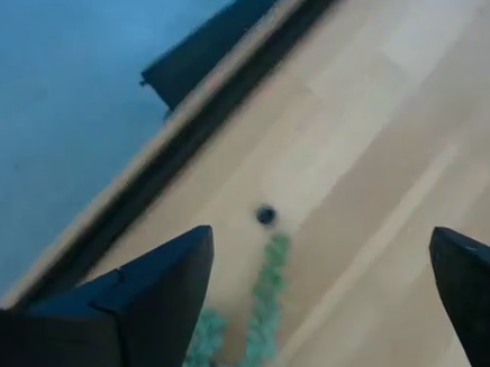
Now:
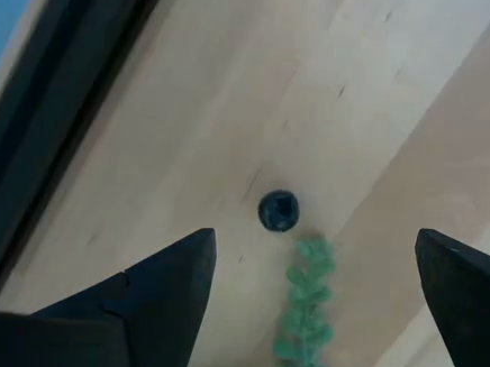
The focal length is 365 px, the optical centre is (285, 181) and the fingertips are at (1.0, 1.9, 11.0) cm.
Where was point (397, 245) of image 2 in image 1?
[336, 234]
